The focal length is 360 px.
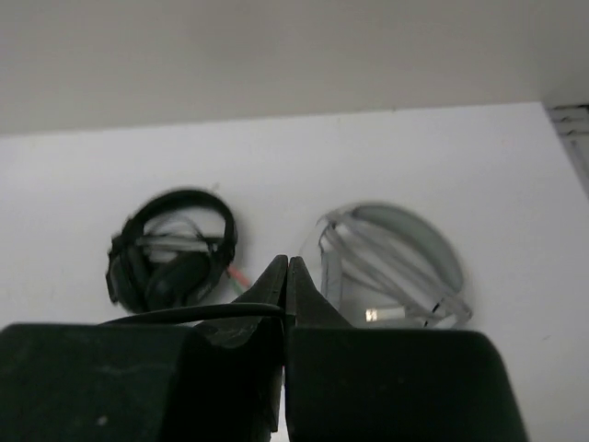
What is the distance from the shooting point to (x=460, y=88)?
56.6cm

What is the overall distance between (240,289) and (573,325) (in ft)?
1.253

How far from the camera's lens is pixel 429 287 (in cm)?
37.9

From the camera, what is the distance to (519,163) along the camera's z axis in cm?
52.2

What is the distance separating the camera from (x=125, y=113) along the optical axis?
623 mm

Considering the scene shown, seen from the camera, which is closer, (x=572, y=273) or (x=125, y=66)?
(x=572, y=273)

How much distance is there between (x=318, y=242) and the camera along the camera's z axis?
39.9 cm

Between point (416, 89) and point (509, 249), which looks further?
point (416, 89)

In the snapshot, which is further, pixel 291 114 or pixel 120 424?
pixel 291 114

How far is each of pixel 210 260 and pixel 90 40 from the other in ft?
1.195

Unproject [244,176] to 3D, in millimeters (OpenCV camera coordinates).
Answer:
(-91, -65, 563)

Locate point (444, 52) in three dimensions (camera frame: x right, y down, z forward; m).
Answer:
(0.204, -0.238, 0.513)

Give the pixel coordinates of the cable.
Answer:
[184,314]

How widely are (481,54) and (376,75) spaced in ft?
0.491

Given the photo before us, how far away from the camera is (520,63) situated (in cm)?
52.7

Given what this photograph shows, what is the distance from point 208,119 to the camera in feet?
2.074

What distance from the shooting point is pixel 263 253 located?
0.487 m

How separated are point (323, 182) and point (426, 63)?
0.232 m
